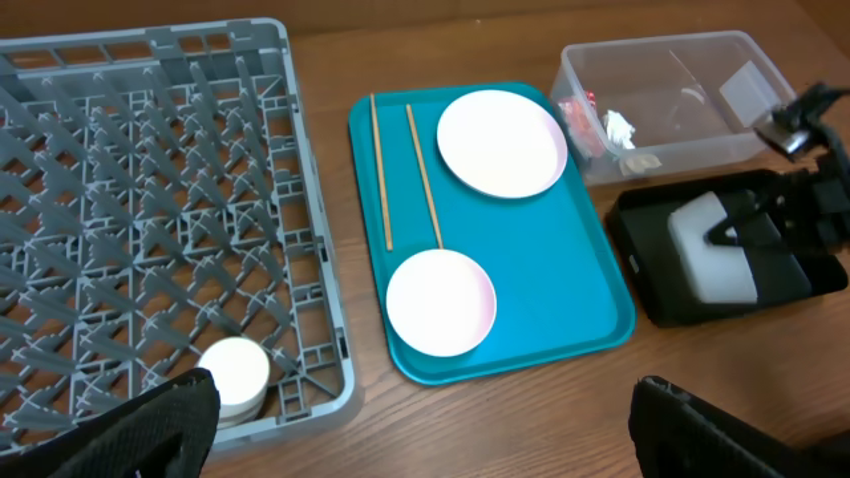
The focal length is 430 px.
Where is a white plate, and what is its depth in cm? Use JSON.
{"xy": [500, 134], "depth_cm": 62.8}
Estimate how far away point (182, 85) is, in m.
0.585
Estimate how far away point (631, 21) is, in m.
0.785
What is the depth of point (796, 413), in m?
0.509
